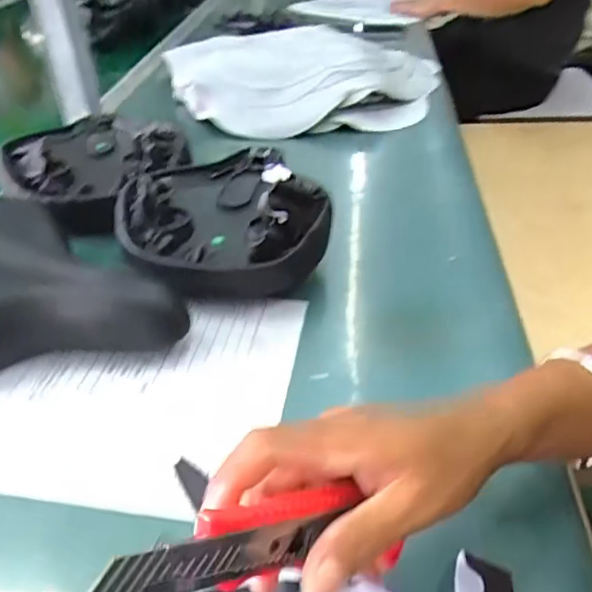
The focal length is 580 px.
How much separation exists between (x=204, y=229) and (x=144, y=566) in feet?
1.152

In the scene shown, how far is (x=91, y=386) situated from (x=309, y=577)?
26.2 cm

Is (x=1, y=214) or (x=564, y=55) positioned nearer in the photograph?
(x=1, y=214)

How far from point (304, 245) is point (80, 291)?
172mm

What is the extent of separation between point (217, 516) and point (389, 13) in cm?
128.8

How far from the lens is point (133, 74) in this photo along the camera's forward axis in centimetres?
108.9

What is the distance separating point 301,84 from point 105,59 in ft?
1.758

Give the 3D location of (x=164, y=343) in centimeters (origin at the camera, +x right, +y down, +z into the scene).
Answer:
(-9.8, 3.5, 43.2)

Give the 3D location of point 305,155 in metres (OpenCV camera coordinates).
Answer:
(0.013, -0.192, 0.793)

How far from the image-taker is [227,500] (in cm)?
22.2

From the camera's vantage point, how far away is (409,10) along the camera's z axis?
4.339ft

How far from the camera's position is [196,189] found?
1.765 ft

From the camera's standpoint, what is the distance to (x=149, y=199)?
1.604 ft

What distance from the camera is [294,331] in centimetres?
49.0

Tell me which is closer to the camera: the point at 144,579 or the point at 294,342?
the point at 144,579

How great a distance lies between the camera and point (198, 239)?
1.608 ft

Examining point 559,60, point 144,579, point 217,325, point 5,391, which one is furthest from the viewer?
point 559,60

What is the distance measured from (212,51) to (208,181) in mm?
434

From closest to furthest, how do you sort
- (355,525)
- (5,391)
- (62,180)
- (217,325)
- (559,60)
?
(355,525) < (5,391) < (217,325) < (62,180) < (559,60)

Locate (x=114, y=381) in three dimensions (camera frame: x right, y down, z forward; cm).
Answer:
(-13.3, 6.3, 42.7)

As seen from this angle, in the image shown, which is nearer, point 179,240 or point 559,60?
point 179,240

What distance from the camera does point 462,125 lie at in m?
1.264

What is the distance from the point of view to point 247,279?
0.470 m
